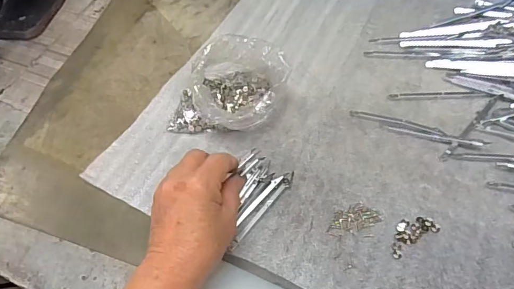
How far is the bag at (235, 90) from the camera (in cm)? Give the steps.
Endpoints: (167, 129), (283, 53)
Physical size ≈ 13.9 cm
Size in the image = sqrt((283 - 167)^2 + (129 - 53)^2) = 139 px
Focal length ≈ 420 px
Distance = focal length * physical size / size in the image = 420 * 13.9 / 139 = 42.0 cm
